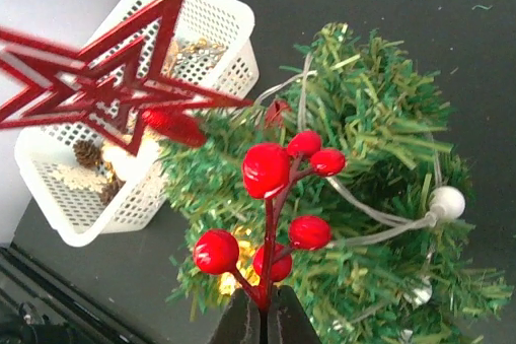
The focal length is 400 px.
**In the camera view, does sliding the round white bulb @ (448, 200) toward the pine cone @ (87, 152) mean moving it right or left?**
left

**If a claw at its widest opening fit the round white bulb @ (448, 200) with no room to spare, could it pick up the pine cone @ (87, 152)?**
no

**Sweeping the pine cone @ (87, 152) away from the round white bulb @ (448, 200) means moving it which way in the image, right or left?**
left

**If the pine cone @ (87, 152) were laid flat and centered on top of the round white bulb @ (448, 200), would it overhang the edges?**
yes

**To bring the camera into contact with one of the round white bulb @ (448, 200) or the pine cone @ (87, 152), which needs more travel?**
the pine cone

